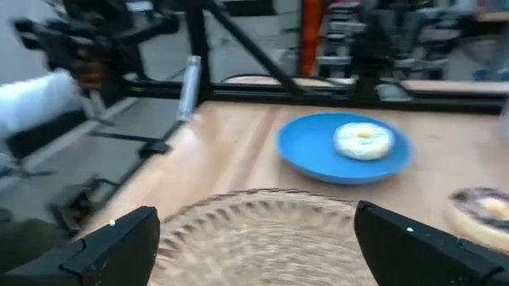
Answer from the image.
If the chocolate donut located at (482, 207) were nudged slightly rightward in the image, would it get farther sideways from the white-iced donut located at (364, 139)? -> yes
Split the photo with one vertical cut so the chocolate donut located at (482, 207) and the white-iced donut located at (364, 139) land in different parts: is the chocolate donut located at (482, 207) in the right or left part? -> right
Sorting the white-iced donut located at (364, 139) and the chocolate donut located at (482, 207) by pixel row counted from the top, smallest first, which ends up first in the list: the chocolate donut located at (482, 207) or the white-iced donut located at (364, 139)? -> the white-iced donut
